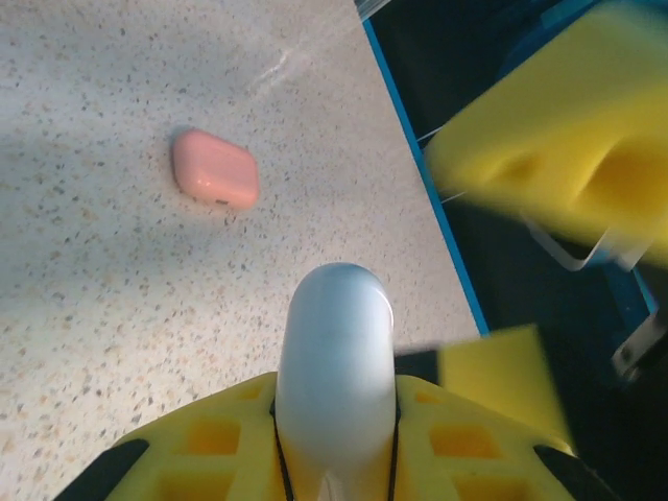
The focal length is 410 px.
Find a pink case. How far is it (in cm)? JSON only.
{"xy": [214, 169], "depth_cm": 24.8}
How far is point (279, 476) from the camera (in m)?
0.063
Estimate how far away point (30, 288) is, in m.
0.170
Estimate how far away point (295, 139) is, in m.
0.368
